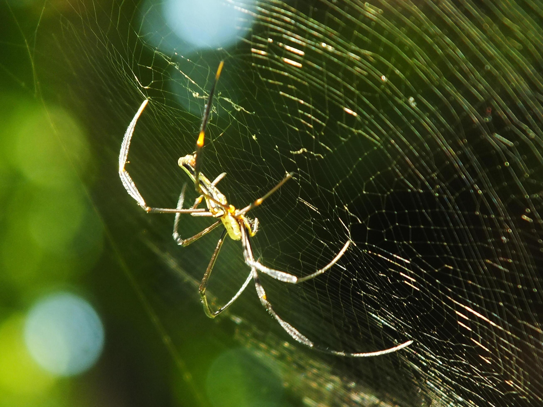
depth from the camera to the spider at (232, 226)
Estimated at 11.0 centimeters.
